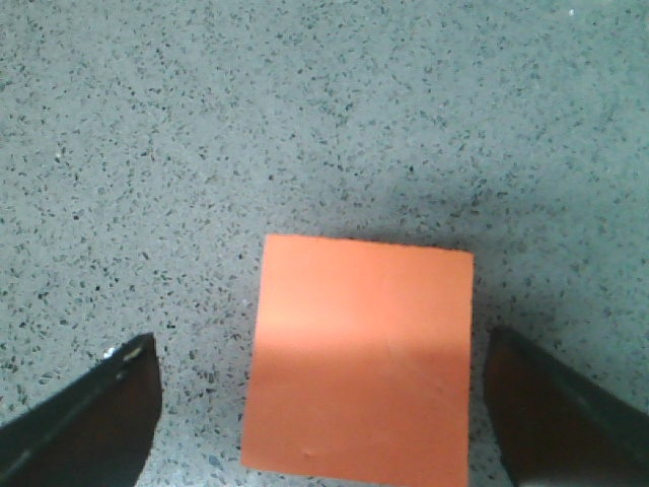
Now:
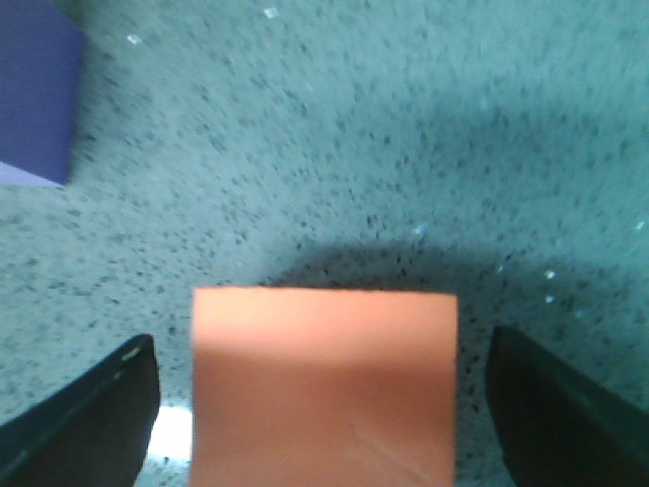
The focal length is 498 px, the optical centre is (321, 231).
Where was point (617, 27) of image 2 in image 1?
out of view
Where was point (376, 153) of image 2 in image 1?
out of view
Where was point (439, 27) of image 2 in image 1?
out of view
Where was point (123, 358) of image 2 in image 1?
on the gripper
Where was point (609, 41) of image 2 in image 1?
out of view
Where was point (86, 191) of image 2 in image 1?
out of view
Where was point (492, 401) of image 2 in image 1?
on the gripper
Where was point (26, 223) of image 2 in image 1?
out of view
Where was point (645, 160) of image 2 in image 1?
out of view
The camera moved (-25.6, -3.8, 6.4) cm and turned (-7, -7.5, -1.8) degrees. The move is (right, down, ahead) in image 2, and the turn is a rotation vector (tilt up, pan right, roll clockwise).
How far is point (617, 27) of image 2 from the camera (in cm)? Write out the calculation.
In image 1: out of view, so can't triangulate
Estimated depth ≈ 17.4 cm
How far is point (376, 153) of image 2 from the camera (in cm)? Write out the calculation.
In image 1: out of view, so can't triangulate
Estimated depth ≈ 17.7 cm
